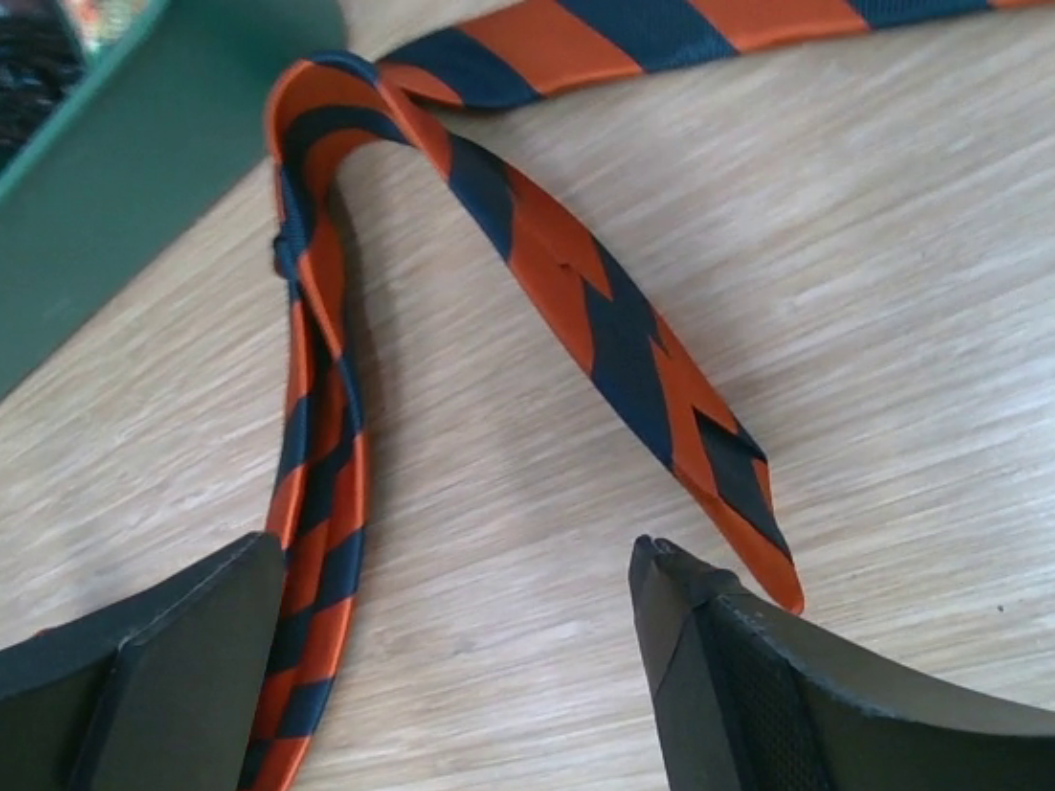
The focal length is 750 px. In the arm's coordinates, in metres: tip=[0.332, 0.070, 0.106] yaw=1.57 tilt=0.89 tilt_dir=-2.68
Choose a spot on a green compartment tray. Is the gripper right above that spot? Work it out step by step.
Green compartment tray: at (156, 133)
Spot straight below the gripper: (604, 492)
Gap right in the picture ≈ -0.128 m
Gap up in the picture ≈ 0.110 m
Picture right, in the arm's axes = (cos(yaw), sin(yaw)) = (cos(1.57), sin(1.57)) = (0.001, 1.000)
Picture up, in the arm's axes = (-sin(yaw), cos(yaw)) = (-1.000, 0.001)
Move = gap right × picture right + gap up × picture up = -0.128 × (0.001, 1.000) + 0.110 × (-1.000, 0.001) = (-0.110, -0.128) m
Target = tip + move = (0.332, 0.070) + (-0.110, -0.128) = (0.222, -0.058) m
Length of the move = √((-0.110)² + (-0.128)²) = 0.169 m
Lined up (within 0.02 m)? 0.169 ≥ 0.02, so no
